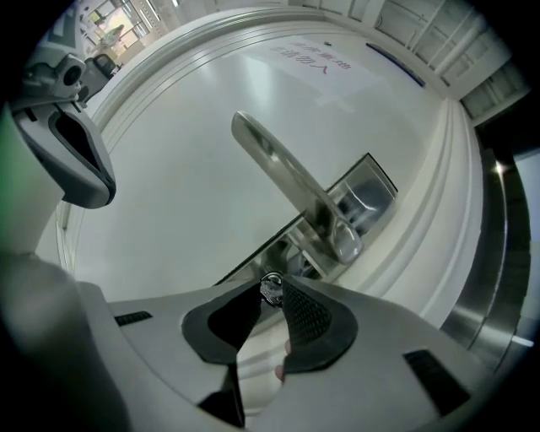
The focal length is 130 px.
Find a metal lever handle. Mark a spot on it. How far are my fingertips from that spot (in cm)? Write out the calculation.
Where the fingertips would meet: pixel (262, 274), depth ≈ 10.7 cm
Metal lever handle: pixel (282, 167), depth ≈ 7.6 cm
Ahead = object depth - fingertip depth = 7.6 - 10.7 = -3.1 cm
Right of the fingertips ≈ 1.4 cm
Down from the fingertips ≈ -8.2 cm
Total distance = √(ahead² + right² + down²) = √((-3.1)² + 1.4² + (-8.2)²) = 8.9 cm
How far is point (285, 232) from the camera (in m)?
0.130
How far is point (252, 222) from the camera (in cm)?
13.7
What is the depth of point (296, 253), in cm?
12.2
